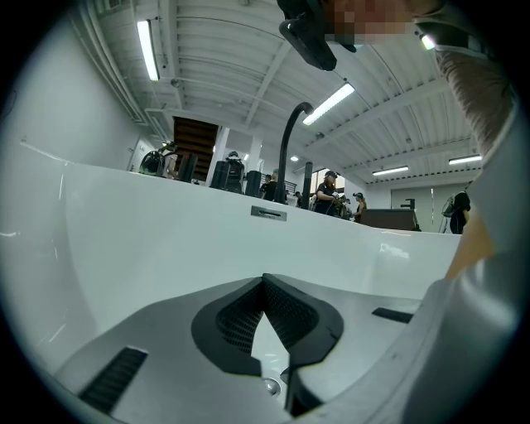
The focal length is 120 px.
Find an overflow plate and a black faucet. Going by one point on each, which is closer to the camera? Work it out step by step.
Overflow plate: pixel (269, 214), depth ≈ 35.0 cm
Black faucet: pixel (282, 166), depth ≈ 41.7 cm
Comparison: 35.0 < 41.7
Closer to the camera: overflow plate
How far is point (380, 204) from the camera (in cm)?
417.0
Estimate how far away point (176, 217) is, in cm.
26.4
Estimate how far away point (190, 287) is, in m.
0.264
